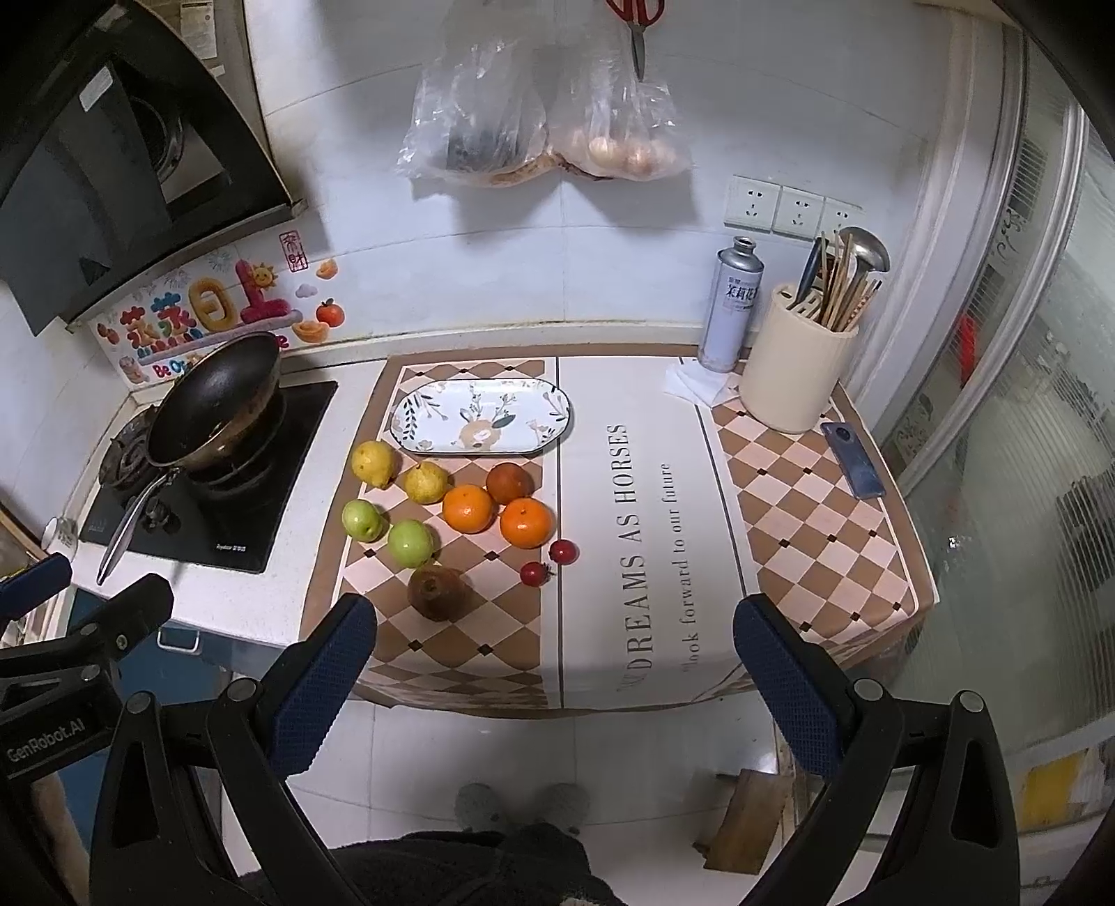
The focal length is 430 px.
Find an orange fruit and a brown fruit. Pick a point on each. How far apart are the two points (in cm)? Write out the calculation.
Orange fruit: at (524, 520), depth: about 50.0 cm
Brown fruit: at (509, 482), depth: about 53.2 cm
Gap in the image plane: about 4.9 cm
Depth gap = 53.2 - 50.0 = 3.2 cm
Total distance = sqrt(gap in the image plane^2 + depth gap^2) = sqrt(4.9^2 + 3.2^2) = 5.9 cm
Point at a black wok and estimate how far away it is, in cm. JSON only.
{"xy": [218, 401], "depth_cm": 63.1}
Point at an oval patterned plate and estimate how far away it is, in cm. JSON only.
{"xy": [501, 417], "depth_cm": 65.6}
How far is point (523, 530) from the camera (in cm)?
50.0
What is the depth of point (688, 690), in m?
0.520
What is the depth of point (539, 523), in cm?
50.3
